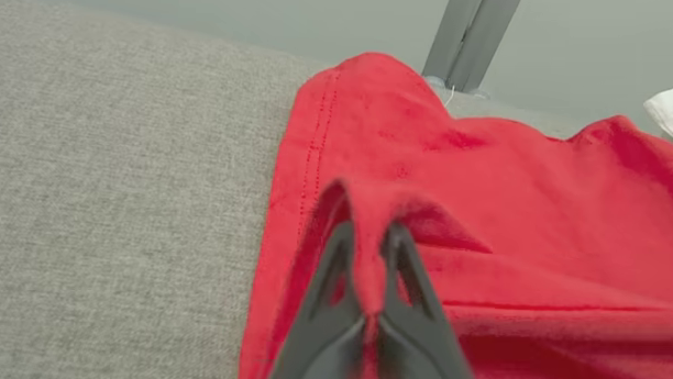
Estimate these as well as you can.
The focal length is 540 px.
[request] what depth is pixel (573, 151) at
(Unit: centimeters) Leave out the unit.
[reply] 28.7
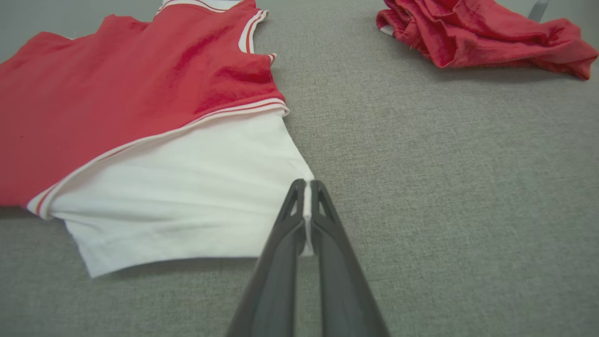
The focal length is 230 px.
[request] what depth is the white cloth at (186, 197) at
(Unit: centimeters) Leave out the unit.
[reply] 12.8
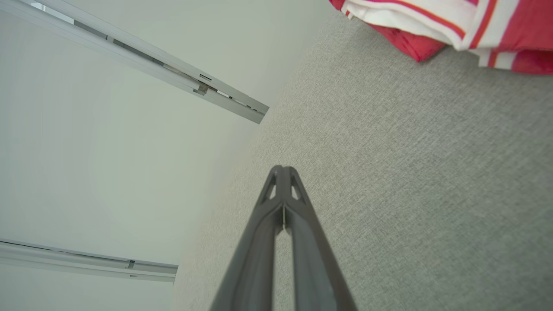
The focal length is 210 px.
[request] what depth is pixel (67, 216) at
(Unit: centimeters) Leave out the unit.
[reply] 54.1
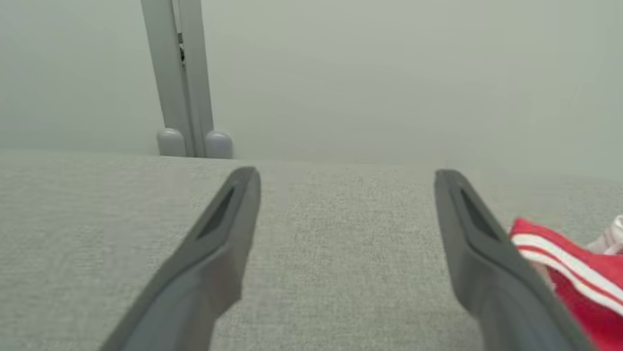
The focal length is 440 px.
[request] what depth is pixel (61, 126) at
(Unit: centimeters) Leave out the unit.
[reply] 68.9
